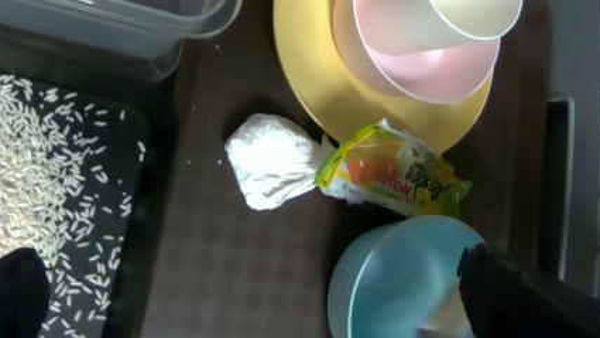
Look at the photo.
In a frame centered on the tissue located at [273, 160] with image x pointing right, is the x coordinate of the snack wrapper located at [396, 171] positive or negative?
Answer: Positive.
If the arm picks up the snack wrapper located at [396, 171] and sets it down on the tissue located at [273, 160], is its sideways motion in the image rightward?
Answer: No.
